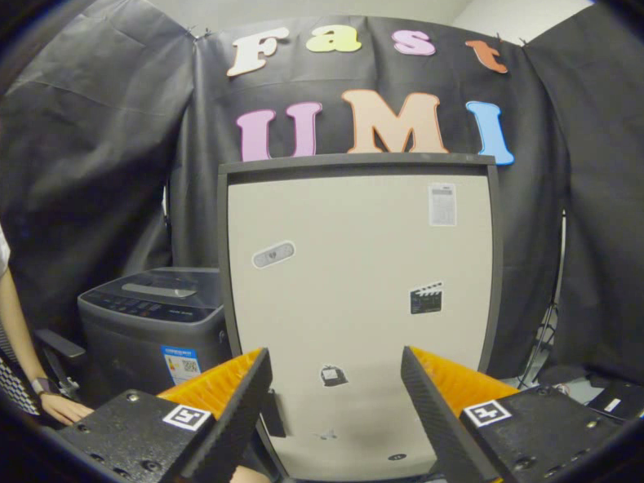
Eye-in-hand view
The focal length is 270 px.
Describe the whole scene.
A two-fingered gripper with orange pads faces a pale panel with a dark frame and several stickers on it. Black sheeting hangs behind, with letters reading "Fast UMI" above the panel. A dark grey appliance stands to the left, and part of a person's arm shows at the left edge.
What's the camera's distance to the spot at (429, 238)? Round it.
31 cm
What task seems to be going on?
Approaching a sticker-covered panel with a gripper
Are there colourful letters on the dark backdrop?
Yes, there are colourful letters on the dark backdrop.
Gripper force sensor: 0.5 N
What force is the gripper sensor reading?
The gripper force sensor reads 0.5 N.
